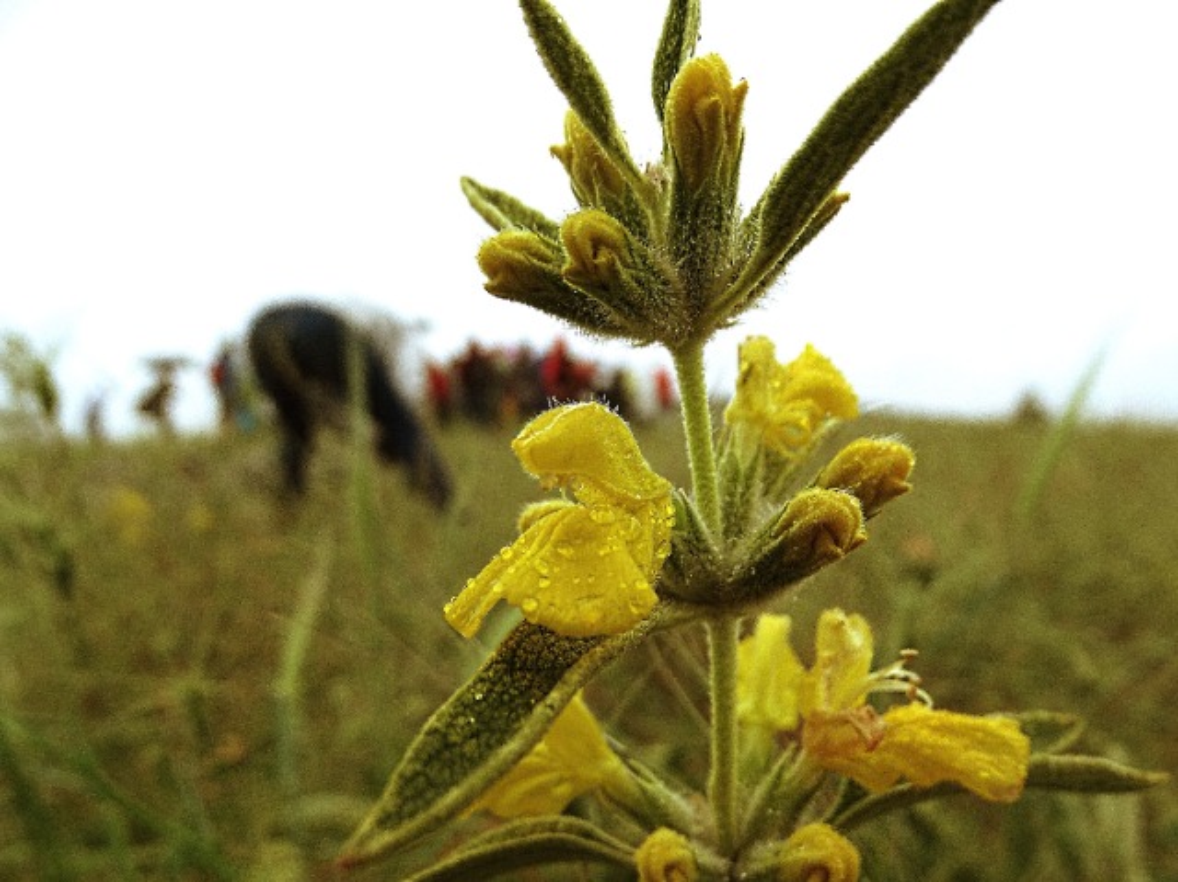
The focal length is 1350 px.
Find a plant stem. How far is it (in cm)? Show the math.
Position in the image: (716, 626)
Edge pixels: (691, 343), (731, 851)
Apparent size = √((731 - 691)² + (851 - 343)²) = 510 px
Physical size ≈ 6.7 cm
Depth = focal length · physical size / apparent size = 1350 · 6.7 / 510 = 17.7 cm
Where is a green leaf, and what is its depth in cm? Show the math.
Position in the image: (486, 730)
Edge pixels: (339, 862), (667, 604)
Apparent size = √((667 - 339)² + (862 - 604)²) = 417 px
Physical size ≈ 4.4 cm
Depth = focal length · physical size / apparent size = 1350 · 4.4 / 417 = 14.2 cm
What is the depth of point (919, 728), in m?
0.175
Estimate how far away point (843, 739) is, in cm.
17.7
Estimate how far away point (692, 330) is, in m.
0.173
